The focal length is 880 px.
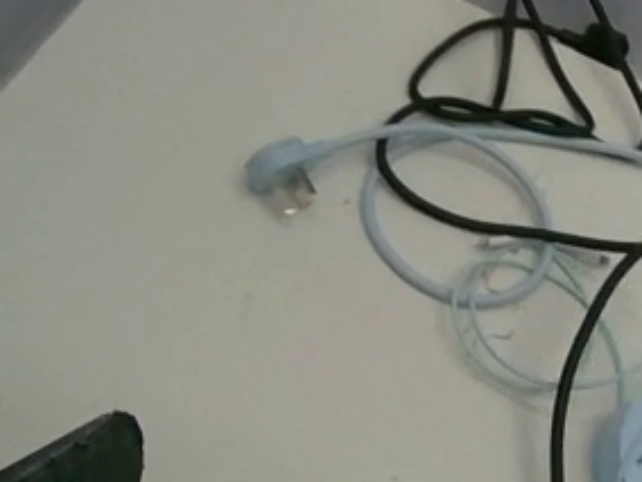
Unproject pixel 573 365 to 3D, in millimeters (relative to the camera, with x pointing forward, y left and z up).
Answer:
(471, -139, -69)

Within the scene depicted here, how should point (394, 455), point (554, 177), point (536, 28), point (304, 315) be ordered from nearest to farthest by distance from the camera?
1. point (394, 455)
2. point (304, 315)
3. point (554, 177)
4. point (536, 28)

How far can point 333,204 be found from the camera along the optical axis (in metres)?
0.521

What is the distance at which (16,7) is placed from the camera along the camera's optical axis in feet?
1.914

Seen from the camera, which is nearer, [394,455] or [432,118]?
[394,455]

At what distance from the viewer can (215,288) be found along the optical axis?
0.476m

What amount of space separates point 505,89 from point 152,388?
1.042 feet

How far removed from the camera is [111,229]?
0.486m

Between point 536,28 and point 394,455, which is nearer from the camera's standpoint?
point 394,455

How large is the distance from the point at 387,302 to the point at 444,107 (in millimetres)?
157

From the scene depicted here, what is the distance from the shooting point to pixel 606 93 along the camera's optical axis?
626 millimetres

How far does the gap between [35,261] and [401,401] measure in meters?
0.198

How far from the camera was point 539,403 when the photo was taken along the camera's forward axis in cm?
46.9

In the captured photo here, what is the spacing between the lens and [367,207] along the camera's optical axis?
20.52 inches

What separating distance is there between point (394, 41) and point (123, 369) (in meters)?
0.300

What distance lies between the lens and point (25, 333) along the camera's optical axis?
1.455 ft

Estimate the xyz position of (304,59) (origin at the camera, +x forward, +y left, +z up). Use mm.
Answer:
(586, 9, 117)

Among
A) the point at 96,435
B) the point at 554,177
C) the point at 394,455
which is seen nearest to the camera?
the point at 96,435

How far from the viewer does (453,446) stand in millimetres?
447

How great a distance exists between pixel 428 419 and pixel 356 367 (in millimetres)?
47

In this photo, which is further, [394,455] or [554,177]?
[554,177]

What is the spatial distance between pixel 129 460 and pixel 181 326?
0.313 m

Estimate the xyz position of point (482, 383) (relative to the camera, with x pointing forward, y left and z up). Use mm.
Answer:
(470, -88, -77)
